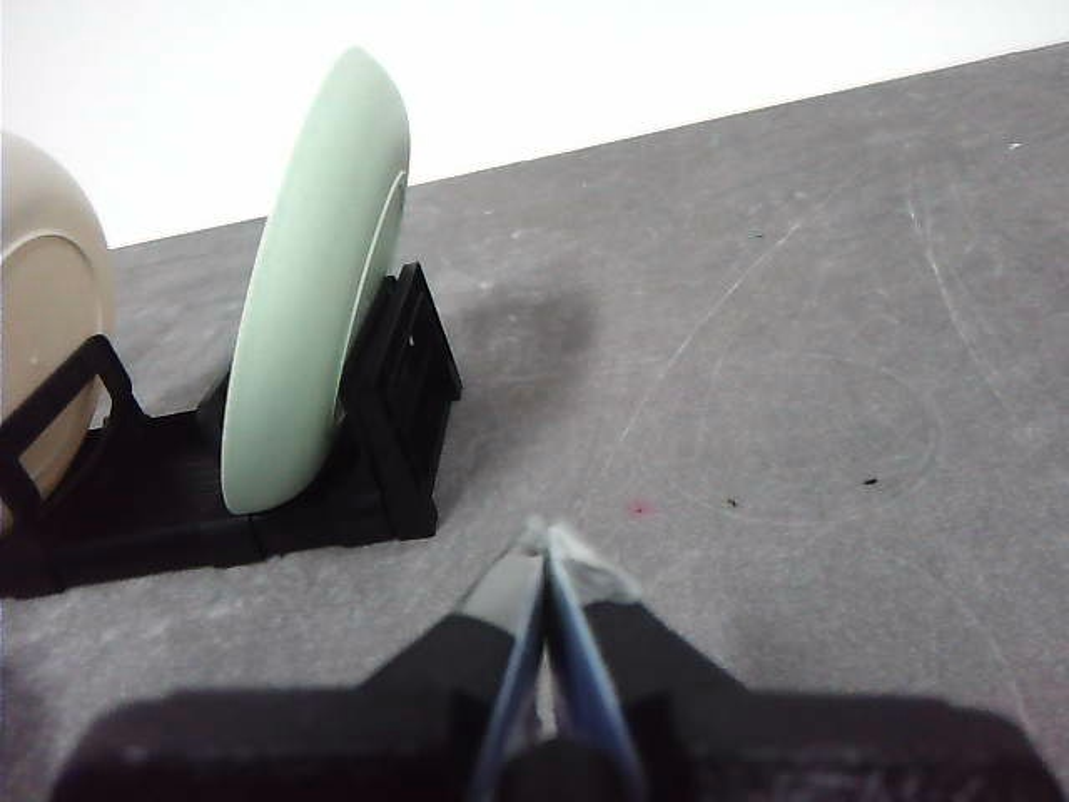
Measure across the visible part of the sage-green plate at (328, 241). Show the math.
Actual size ≈ 17.5 cm
Edges: (239, 512), (384, 74)
Size in pixels = √((384 - 239)² + (512 - 74)²) = 461 px
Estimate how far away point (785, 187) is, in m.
0.543
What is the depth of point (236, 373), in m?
0.237
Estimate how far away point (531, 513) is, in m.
0.323
